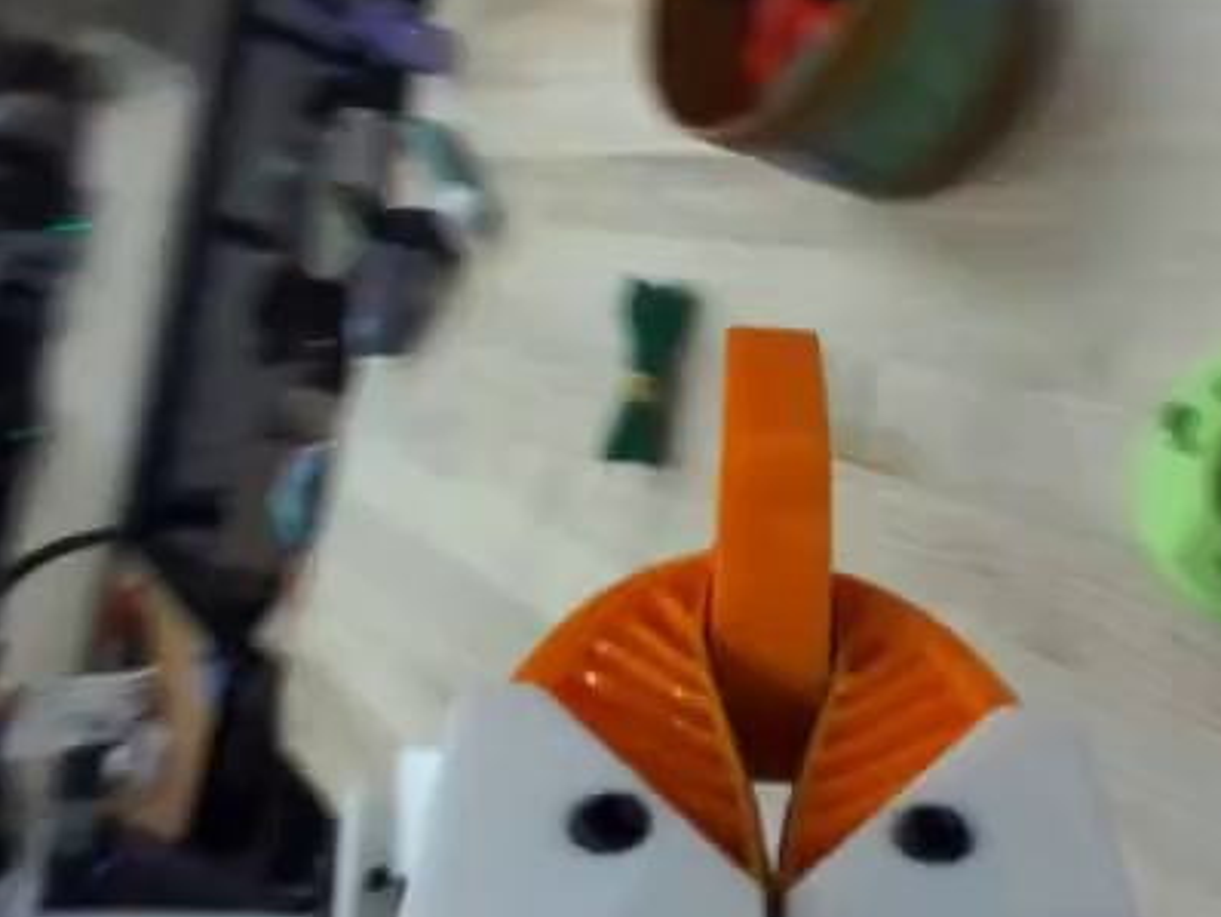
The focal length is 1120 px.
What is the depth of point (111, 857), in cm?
104.7
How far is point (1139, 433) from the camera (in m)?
0.383
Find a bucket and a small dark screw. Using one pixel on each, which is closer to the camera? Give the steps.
Bucket: pixel (875, 118), depth ≈ 41.6 cm
Small dark screw: pixel (931, 829), depth ≈ 12.2 cm
Comparison: 12.2 < 41.6
Answer: small dark screw
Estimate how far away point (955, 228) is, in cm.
45.9
